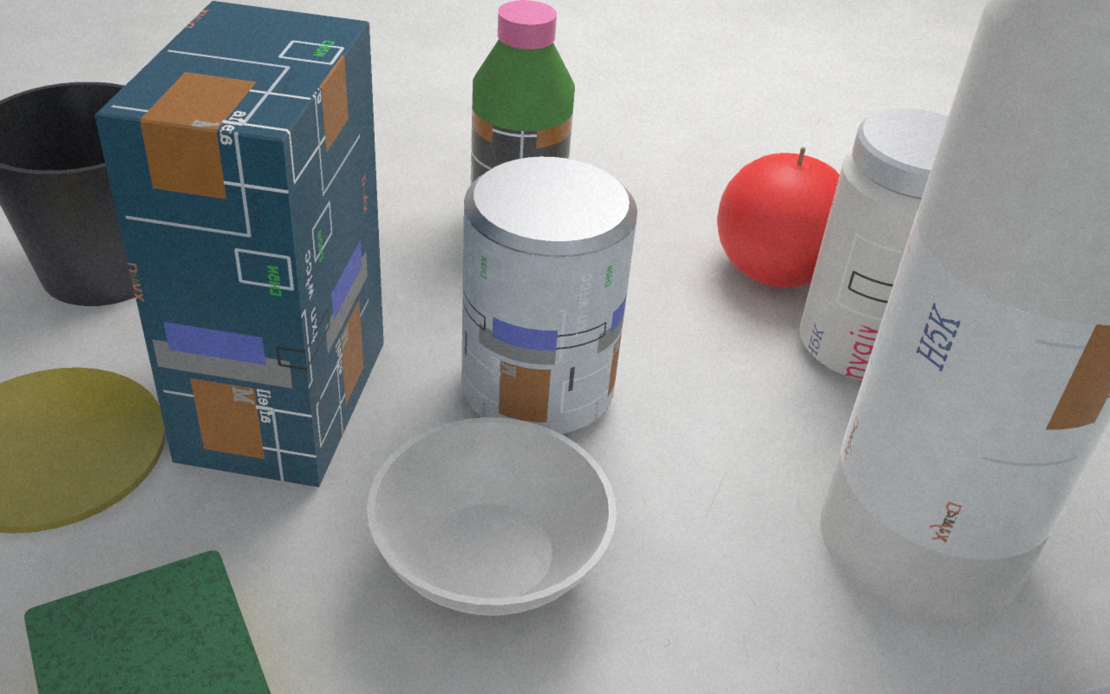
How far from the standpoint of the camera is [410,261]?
61.5 centimetres

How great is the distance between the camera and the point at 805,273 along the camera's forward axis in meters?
0.588

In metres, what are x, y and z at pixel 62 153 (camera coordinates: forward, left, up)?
(0.580, 0.257, 0.101)

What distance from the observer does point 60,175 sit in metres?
0.503

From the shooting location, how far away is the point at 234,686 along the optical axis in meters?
0.376

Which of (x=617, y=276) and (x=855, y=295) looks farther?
(x=855, y=295)

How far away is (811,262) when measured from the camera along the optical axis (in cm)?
58.2

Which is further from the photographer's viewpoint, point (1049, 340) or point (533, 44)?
point (533, 44)

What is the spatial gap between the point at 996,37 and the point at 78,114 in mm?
451

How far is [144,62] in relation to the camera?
774 mm

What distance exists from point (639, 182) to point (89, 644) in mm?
429

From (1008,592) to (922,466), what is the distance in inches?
3.24

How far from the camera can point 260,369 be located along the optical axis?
442 millimetres

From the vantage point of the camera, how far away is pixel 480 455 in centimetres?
47.8

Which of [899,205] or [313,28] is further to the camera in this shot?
[899,205]

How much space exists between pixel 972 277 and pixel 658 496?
18.3cm

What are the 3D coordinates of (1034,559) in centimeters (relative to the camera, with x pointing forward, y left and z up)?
(44.2, -19.1, -8.4)
